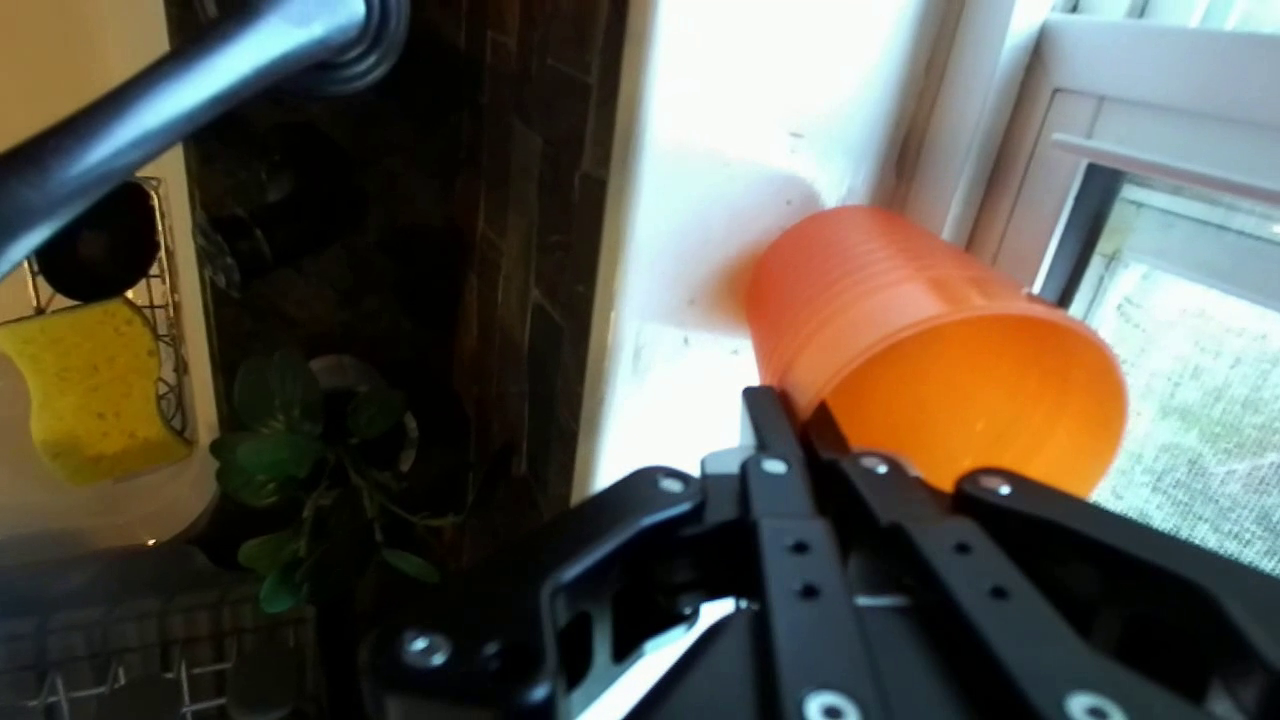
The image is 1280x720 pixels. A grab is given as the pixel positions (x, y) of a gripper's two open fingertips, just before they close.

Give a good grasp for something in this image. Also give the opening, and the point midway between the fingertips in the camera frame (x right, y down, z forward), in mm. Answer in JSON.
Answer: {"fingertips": [[266, 139], [308, 303]], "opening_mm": 73, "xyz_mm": [-154, -59, 317]}

